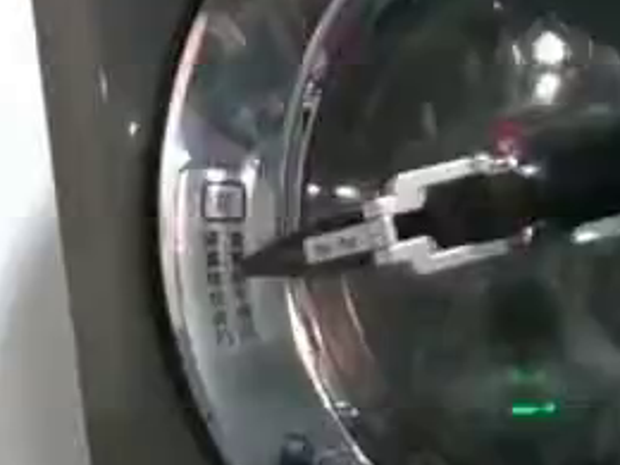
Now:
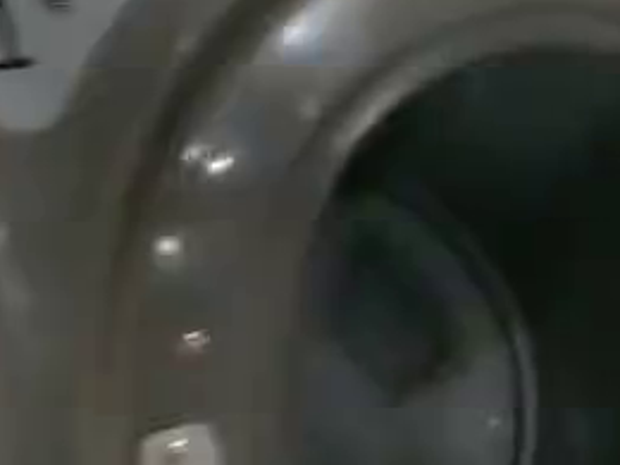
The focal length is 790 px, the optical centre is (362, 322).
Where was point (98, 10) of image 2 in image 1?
out of view
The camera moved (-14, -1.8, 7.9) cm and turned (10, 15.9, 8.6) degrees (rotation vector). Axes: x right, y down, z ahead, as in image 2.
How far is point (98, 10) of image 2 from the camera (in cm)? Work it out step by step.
Match in image 1: out of view, so can't triangulate
Depth by eye ≈ 34.8 cm
